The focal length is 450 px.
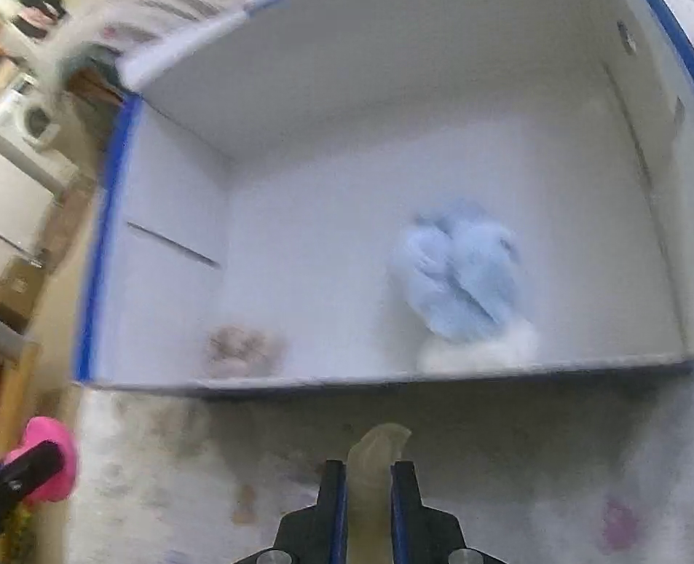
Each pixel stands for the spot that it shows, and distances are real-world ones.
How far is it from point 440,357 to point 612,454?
10.5 cm

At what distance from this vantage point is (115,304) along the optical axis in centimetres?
26.6

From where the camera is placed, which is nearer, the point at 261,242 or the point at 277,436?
the point at 277,436

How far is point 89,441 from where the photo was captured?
353mm

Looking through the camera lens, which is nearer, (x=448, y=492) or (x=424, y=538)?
(x=424, y=538)

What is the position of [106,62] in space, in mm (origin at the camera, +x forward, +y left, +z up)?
(527, 343, 333)

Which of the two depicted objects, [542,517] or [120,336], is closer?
[542,517]

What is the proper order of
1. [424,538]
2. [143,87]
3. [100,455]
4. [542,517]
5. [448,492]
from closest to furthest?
[424,538] < [542,517] < [448,492] < [143,87] < [100,455]

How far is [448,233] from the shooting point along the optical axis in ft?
0.760

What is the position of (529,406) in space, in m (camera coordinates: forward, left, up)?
(0.218, -0.098, -0.064)

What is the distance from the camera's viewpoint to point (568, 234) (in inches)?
9.51

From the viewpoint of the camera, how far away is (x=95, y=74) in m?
0.523

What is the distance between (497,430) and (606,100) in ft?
0.753

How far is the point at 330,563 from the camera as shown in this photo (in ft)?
0.231

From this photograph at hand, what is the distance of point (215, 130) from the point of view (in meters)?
0.360

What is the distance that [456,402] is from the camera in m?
0.238

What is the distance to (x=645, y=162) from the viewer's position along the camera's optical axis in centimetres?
22.5

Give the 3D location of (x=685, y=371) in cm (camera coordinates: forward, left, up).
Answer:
(18.4, -17.9, -3.9)

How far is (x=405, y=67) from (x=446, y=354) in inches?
8.11

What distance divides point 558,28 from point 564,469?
10.69 inches

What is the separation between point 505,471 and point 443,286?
101mm

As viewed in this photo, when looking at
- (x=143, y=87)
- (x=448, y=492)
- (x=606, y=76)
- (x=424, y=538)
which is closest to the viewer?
(x=424, y=538)

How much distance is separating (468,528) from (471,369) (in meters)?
0.083
